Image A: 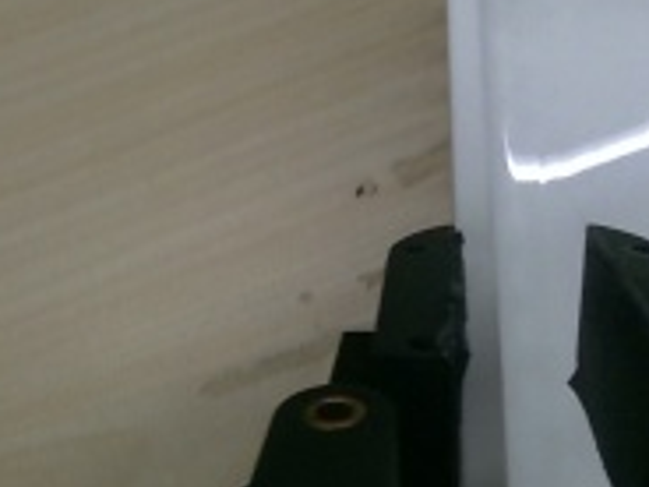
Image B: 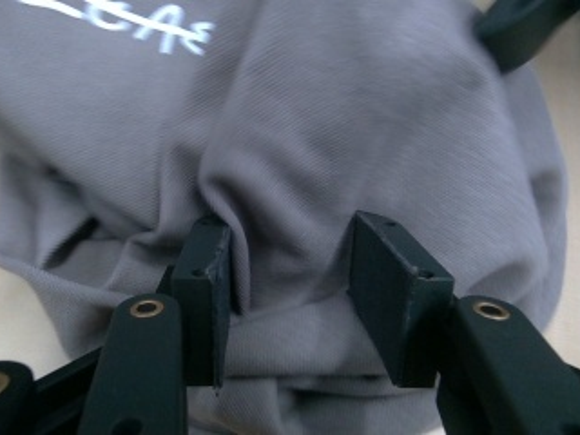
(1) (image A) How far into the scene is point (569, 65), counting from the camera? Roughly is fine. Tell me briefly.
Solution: Point (569, 65) lies at roughly 0.20m from the camera.
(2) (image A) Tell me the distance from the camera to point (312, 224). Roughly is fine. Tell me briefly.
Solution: Along the camera's viewing axis, point (312, 224) is 0.20m out.
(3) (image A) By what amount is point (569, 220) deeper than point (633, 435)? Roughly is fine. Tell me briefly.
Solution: The depth offset of point (569, 220) relative to point (633, 435) is 0.11m.
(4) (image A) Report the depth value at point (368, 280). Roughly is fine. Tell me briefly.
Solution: The range from the camera to point (368, 280) is 0.19m.
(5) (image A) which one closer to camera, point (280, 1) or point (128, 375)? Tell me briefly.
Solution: Depth-wise, of point (280, 1) and point (128, 375), the nearer is point (128, 375).
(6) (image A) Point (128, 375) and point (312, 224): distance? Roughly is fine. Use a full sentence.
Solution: The segment joining point (128, 375) and point (312, 224) has a length of 0.06m.
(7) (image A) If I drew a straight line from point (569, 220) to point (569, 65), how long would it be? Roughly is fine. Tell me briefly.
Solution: The distance separating point (569, 220) and point (569, 65) is roughly 0.05m.
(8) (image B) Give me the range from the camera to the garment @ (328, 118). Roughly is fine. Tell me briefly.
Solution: The distance from the camera to the garment @ (328, 118) is 0.10m.
